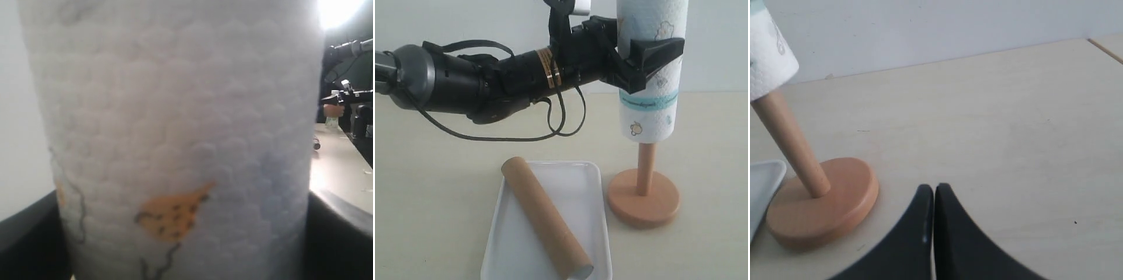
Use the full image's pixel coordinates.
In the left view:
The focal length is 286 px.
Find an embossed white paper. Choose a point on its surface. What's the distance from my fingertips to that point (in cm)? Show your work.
Where the fingertips would meet: at (189, 203), depth ≈ 12.0 cm
Embossed white paper: at (180, 145), depth ≈ 5.9 cm
Forward = object depth - fingertip depth = 5.9 - 12.0 = -6.1 cm
Right of the fingertips ≈ -0.3 cm
Down from the fingertips ≈ -2.8 cm
Total distance = √(forward² + right² + down²) = √((-6.1)² + (-0.3)² + (-2.8)²) = 6.7 cm
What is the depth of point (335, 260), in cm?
7.4
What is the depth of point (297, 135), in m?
0.069
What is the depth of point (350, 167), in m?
1.011
